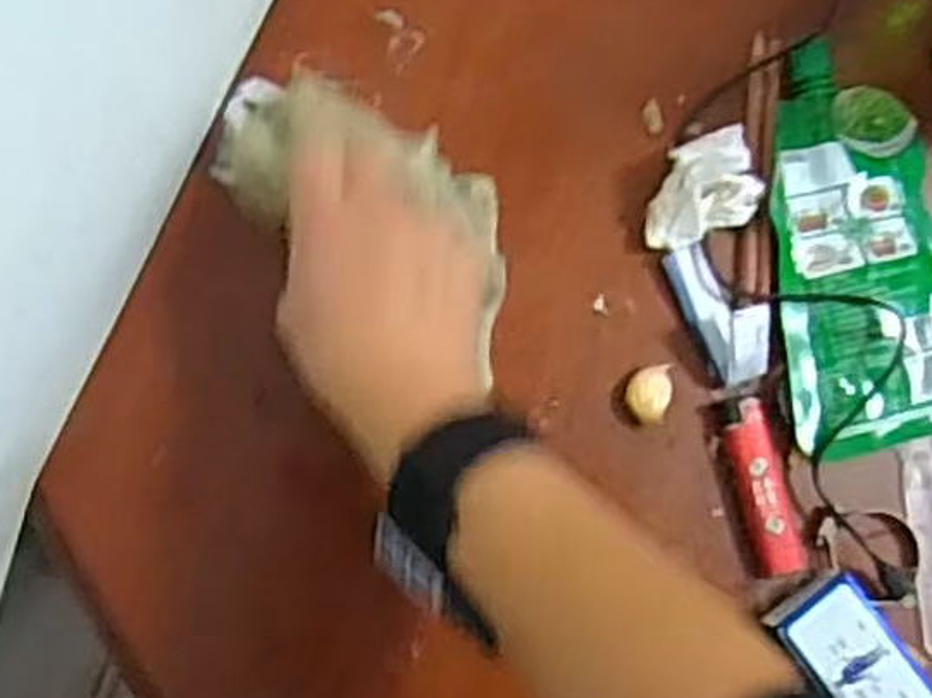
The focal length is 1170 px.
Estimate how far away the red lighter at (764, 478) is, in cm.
53.6
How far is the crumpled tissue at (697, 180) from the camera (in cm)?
53.8
